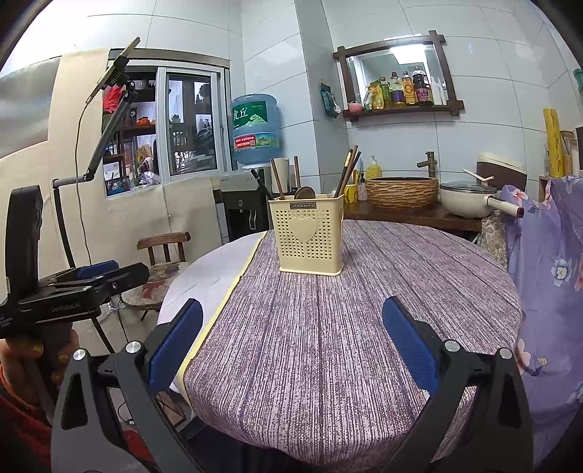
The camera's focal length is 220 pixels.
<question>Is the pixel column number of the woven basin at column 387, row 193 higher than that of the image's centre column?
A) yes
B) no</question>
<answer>A) yes</answer>
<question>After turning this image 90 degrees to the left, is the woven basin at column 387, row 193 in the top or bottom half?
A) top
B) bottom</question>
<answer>A) top</answer>
